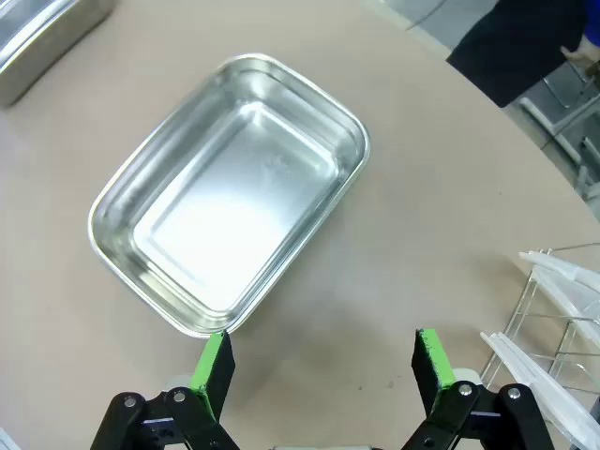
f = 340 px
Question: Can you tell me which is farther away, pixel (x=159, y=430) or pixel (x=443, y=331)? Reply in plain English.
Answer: Pixel (x=443, y=331), by depth.

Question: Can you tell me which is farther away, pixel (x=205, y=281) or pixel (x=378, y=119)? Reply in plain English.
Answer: Pixel (x=378, y=119), by depth.

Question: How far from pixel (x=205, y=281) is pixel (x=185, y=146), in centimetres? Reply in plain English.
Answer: Just about 10.7cm.

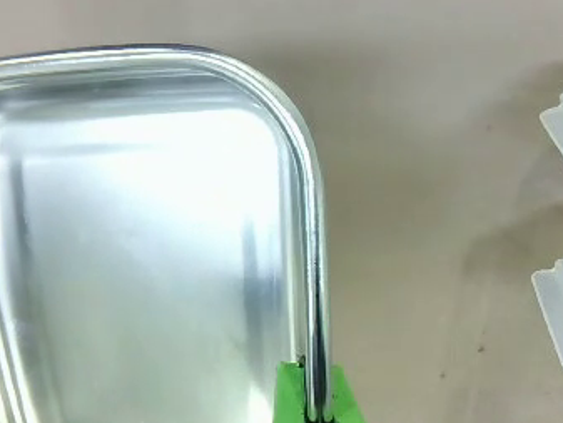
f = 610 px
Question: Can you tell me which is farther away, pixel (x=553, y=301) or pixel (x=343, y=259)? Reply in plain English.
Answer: Pixel (x=343, y=259), by depth.

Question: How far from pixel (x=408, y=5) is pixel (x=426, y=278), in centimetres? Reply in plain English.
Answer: Just about 14.4cm.

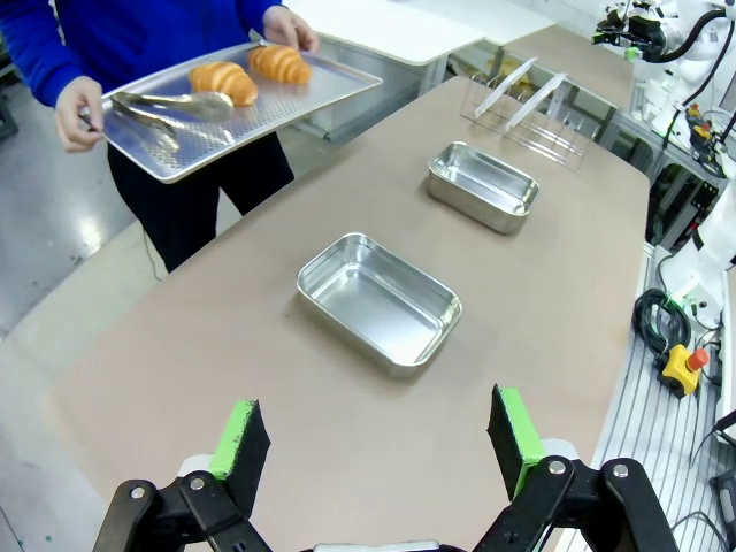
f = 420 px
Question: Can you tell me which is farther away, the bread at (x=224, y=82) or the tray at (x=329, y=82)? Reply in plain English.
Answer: The tray, by depth.

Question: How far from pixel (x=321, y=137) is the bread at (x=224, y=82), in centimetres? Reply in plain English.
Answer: Just about 184.4cm.

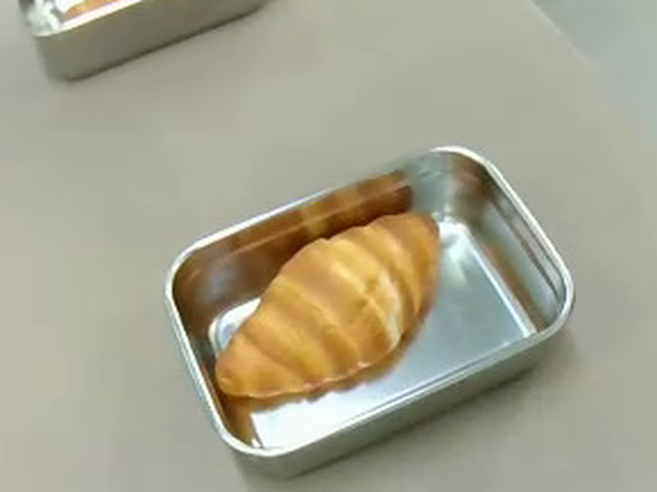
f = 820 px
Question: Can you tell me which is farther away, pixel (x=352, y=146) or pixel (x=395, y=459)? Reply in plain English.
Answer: Pixel (x=352, y=146), by depth.

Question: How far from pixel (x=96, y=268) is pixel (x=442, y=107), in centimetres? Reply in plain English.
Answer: Just about 24.3cm.

